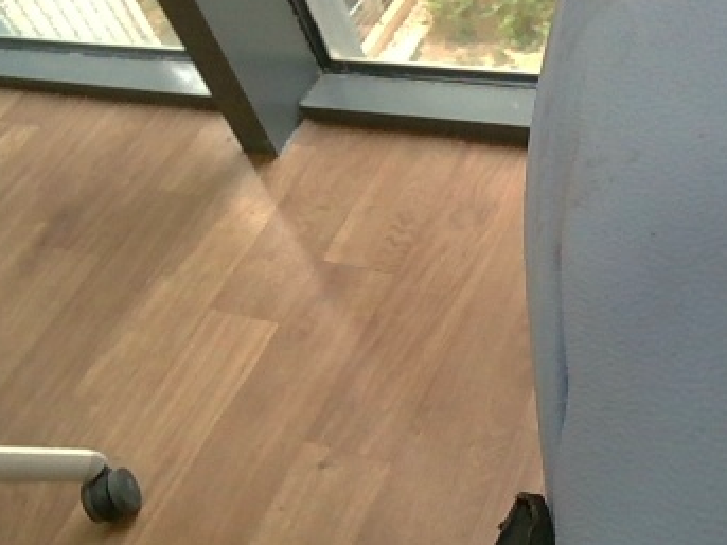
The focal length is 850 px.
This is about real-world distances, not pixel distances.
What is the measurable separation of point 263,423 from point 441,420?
0.652 feet

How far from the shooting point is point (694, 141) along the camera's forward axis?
0.238 feet

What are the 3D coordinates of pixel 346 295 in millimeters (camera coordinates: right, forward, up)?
(-17, 1004, -29)

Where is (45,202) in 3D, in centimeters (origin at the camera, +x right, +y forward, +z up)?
(-46.5, 134.4, 10.0)

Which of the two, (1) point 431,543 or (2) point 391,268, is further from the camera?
(2) point 391,268

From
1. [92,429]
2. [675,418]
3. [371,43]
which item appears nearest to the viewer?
[675,418]

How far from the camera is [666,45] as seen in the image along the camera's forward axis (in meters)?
0.08

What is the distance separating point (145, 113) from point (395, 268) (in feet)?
2.05

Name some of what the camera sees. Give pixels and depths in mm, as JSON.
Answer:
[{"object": "chair caster", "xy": [111, 495], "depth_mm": 874}]

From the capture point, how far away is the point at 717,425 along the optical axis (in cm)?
6.4

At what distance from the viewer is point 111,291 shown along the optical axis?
45.37 inches

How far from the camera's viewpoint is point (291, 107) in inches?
48.24

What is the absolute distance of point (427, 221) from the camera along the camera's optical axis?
104.6 cm

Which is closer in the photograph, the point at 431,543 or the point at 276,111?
the point at 431,543

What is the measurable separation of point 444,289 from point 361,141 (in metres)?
0.33

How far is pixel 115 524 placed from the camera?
888 mm

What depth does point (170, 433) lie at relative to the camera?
3.105 ft
